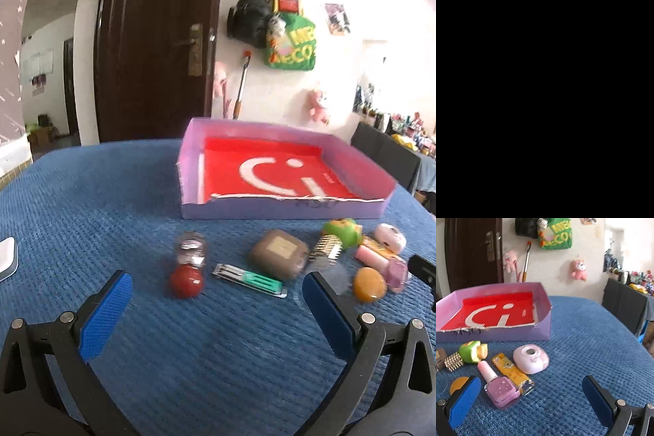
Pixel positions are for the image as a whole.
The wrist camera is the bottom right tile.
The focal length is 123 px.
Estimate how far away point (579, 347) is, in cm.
21.8
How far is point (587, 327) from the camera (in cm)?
27.8
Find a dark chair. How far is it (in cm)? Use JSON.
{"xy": [624, 304], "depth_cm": 91.4}
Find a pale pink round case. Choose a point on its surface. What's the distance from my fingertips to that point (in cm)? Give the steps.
Where the fingertips would meet: at (532, 374), depth ≈ 12.9 cm
Pale pink round case: at (531, 358), depth ≈ 16.7 cm
Ahead = object depth − fingertip depth = 16.7 − 12.9 = 3.8 cm
Right of the fingertips ≈ -0.1 cm
Down from the fingertips ≈ -1.3 cm
Total distance = √(ahead² + right² + down²) = √(3.8² + (-0.1)² + (-1.3)²) = 4.0 cm
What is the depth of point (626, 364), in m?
0.174
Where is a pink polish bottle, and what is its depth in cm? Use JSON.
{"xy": [499, 385], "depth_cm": 13.8}
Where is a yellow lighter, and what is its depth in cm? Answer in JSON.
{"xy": [513, 373], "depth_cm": 16.4}
